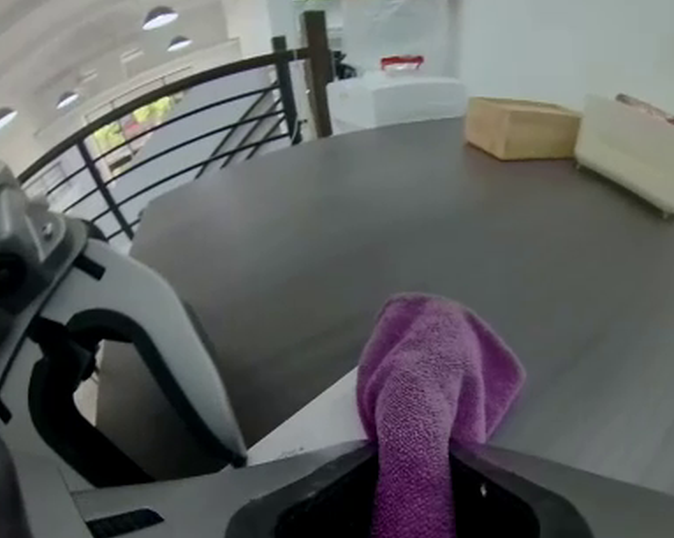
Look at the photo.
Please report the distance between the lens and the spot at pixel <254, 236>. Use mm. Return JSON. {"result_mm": 300}
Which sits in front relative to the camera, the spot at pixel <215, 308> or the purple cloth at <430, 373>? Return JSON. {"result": "purple cloth at <430, 373>"}
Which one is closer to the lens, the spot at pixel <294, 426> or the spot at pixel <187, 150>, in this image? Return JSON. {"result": "spot at pixel <294, 426>"}
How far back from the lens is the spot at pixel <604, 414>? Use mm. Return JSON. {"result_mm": 90}
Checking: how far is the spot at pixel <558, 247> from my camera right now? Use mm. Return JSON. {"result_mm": 202}
